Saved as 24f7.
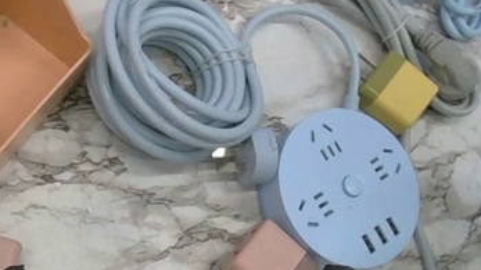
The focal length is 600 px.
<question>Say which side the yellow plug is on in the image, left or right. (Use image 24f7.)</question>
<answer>Right</answer>
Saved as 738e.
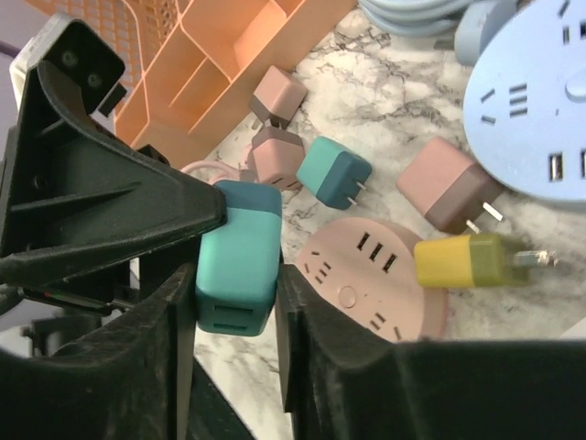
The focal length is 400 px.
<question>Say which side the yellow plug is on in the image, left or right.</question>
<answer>Right</answer>
